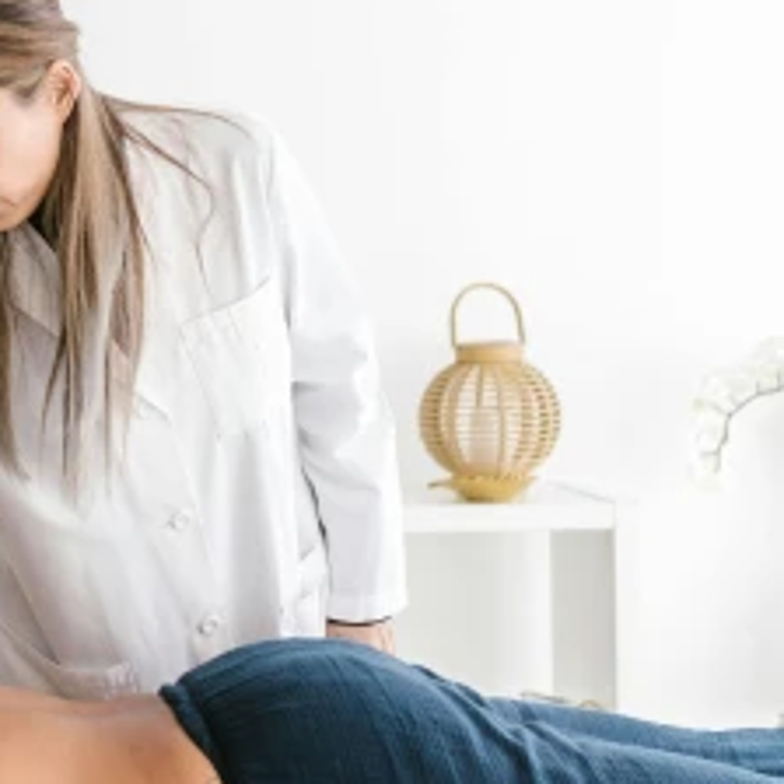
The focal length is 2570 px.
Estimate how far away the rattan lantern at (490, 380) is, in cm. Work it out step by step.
Opposite edges: (519, 300), (456, 498)
Physical size ≈ 27.8 cm
Size in pixels = √((519 − 456)² + (498 − 300)²) = 208 px
Depth = focal length × physical size ÷ size in pixels = 2570 × 27.8 ÷ 208 = 343.5 cm
